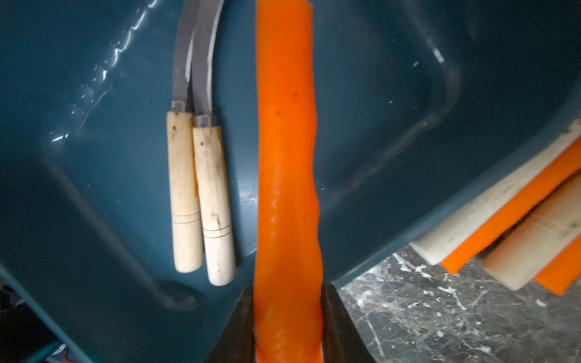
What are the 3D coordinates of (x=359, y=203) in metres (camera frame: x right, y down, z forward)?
(0.052, 0.016, 0.153)

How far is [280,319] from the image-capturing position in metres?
0.072

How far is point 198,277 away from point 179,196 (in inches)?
3.47

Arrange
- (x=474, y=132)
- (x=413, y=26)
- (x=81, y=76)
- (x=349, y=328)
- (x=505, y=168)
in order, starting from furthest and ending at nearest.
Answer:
1. (x=81, y=76)
2. (x=413, y=26)
3. (x=474, y=132)
4. (x=505, y=168)
5. (x=349, y=328)

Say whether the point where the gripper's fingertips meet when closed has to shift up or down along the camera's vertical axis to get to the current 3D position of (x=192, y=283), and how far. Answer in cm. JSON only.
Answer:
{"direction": "down", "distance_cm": 4.8}

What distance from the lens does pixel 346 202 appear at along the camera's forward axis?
165 millimetres

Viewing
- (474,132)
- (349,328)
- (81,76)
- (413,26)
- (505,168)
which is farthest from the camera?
(81,76)

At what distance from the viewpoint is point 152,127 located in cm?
18.2

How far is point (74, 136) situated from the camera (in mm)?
193

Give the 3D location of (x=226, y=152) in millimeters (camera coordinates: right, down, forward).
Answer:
(-56, -23, 179)

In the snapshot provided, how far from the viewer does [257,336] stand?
0.076 m

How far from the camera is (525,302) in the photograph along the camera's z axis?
173 millimetres

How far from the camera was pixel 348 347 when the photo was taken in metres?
0.060

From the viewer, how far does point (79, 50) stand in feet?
0.519

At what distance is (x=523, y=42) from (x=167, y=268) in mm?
304

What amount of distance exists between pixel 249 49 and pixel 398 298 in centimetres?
24.0

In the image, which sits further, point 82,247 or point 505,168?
point 82,247

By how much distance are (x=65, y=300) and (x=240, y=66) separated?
0.223 metres

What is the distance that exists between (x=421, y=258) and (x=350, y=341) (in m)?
0.152

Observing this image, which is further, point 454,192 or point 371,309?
point 371,309

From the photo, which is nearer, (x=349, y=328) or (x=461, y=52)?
(x=349, y=328)

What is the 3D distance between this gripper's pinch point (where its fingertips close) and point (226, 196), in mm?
103

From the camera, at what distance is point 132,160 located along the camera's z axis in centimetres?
19.1

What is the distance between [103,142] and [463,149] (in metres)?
0.285

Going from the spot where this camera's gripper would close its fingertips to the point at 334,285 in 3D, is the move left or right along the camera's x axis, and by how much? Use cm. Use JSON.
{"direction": "right", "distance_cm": 2.4}

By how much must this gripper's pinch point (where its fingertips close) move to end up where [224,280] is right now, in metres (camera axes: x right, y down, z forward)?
(-0.058, 0.032, 0.085)

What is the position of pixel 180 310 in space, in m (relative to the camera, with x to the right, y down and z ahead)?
(-0.110, 0.122, 0.204)
